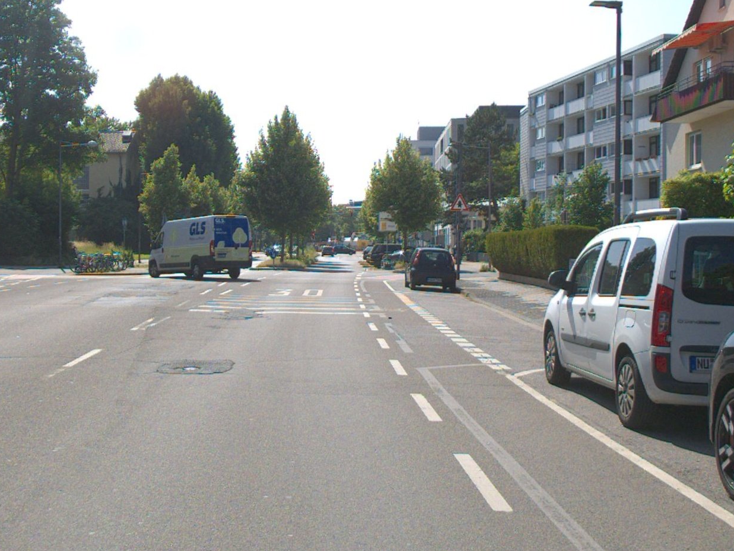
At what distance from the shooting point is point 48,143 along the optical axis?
231 feet

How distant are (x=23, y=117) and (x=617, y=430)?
7187 centimetres

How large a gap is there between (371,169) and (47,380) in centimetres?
5184

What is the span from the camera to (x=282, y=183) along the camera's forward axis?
60.3 meters

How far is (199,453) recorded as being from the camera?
7.06 m

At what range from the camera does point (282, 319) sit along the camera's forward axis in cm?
1910

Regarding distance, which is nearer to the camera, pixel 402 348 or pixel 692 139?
pixel 402 348

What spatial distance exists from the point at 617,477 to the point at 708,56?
35.2 m

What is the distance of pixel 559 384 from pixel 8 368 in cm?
657

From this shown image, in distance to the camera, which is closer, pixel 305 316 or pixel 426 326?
pixel 426 326

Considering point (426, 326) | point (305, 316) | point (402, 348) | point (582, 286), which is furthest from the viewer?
point (305, 316)

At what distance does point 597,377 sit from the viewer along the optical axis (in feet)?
32.7

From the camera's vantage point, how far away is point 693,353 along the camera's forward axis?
8066 mm

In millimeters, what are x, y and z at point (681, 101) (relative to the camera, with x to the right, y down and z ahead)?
(12012, -6361, 37372)

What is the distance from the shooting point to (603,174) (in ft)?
202

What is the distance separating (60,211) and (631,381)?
5880 cm

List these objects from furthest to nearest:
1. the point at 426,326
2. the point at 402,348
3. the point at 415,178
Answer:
the point at 415,178 > the point at 426,326 > the point at 402,348

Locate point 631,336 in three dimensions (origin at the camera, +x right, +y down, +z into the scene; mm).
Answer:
(2308, 504, 8572)

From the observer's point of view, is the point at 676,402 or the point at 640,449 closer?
the point at 640,449

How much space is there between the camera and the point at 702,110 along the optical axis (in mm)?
36611

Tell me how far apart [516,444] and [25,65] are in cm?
7139

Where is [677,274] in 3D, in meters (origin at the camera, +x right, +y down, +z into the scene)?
(2.55, -0.01, 8.08)

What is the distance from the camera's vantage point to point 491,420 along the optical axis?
876cm
